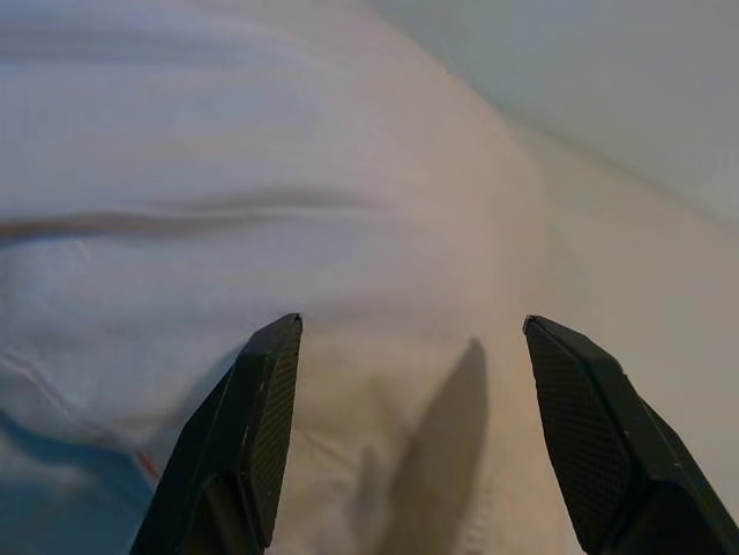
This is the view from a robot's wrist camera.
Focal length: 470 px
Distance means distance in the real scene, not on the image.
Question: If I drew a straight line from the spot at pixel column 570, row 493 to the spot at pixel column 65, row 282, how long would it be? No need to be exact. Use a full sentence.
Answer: As the crow flies, the spot at pixel column 570, row 493 to the spot at pixel column 65, row 282 is 0.12 m.

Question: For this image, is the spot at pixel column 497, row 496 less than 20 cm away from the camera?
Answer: yes

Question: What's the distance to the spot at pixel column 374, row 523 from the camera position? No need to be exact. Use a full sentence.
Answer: The distance from the camera to the spot at pixel column 374, row 523 is 0.12 m.

